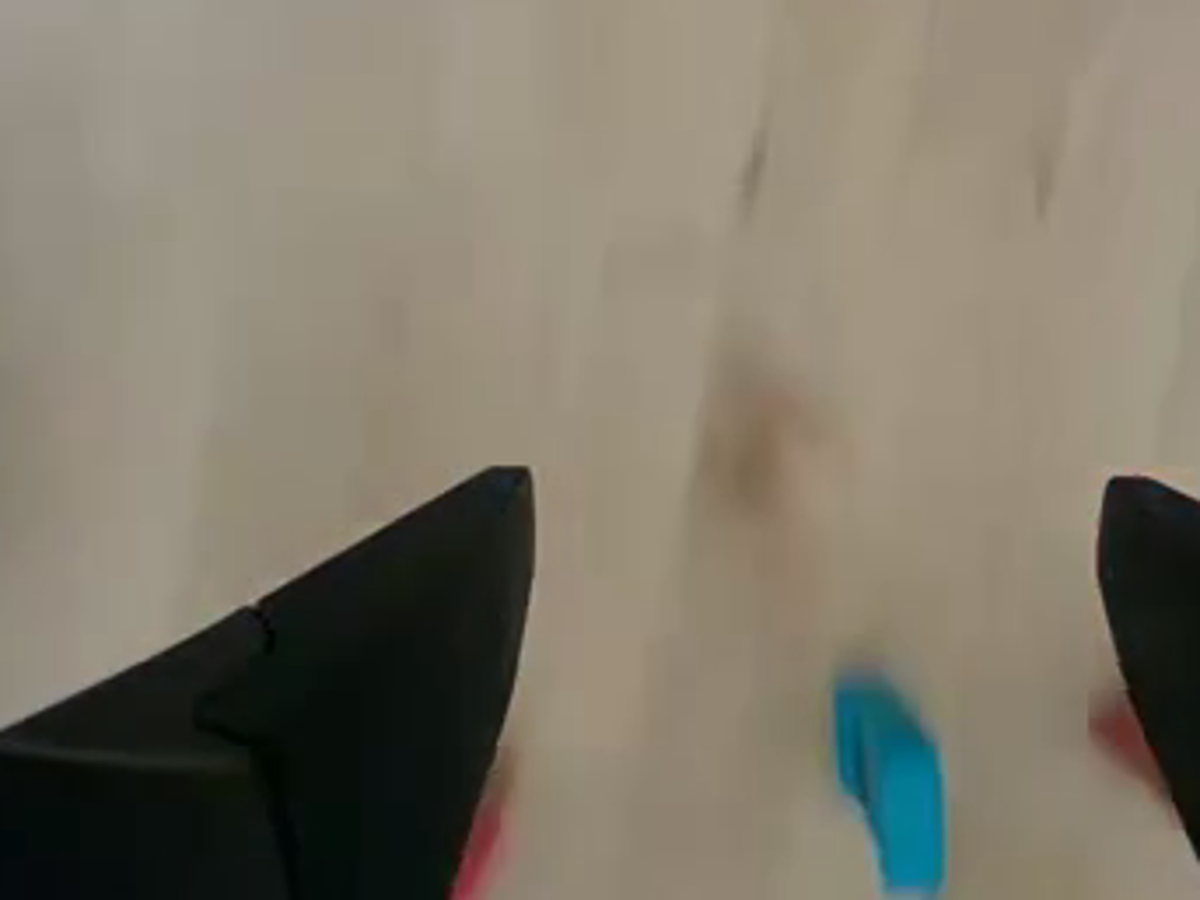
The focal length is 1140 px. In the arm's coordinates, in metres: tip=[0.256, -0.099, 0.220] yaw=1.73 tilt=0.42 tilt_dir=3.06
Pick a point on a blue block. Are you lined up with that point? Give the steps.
Blue block: at (886, 751)
Where the gripper would land: (661, 436)
Offset right in the image ≈ 0.054 m
Offset up in the image ≈ -0.076 m
Image right, in the arm's axes = (cos(yaw), sin(yaw)) = (cos(1.73), sin(1.73)) = (-0.159, 0.987)
Image up, in the arm's axes = (-sin(yaw), cos(yaw)) = (-0.987, -0.159)
Move = offset right × image right + offset up × image up = 0.054 × (-0.159, 0.987) + (-0.076) × (-0.987, -0.159) = (0.066, 0.065) m
New position = tip + move = (0.256, -0.099) + (0.066, 0.065) = (0.322, -0.034) m
Distance to move = √(0.066² + 0.065²) = 0.093 m
Lined up (within 0.02 m)? 0.093 ≥ 0.02, so no
